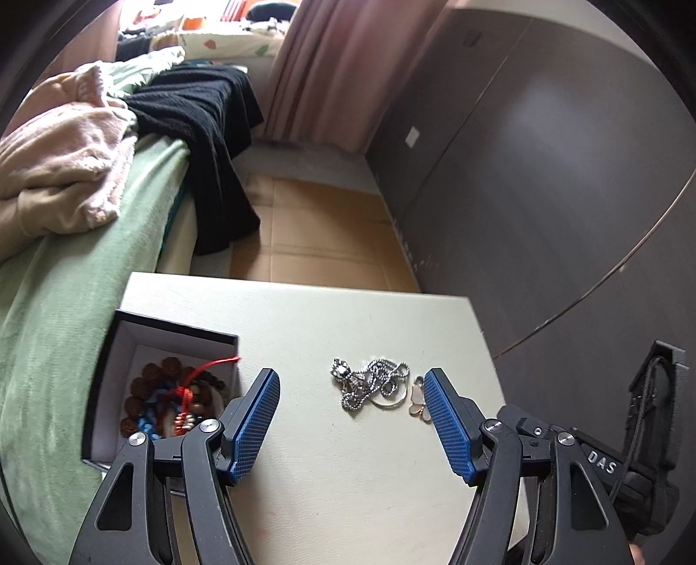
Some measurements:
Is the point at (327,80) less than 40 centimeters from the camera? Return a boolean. False
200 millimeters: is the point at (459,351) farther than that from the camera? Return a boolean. True
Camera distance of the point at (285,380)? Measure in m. Around 0.222 meters
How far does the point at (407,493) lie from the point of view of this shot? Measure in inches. Around 7.7 inches
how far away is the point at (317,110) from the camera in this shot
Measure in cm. Around 114.3 centimeters
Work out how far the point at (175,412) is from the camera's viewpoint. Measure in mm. Around 153 millimeters
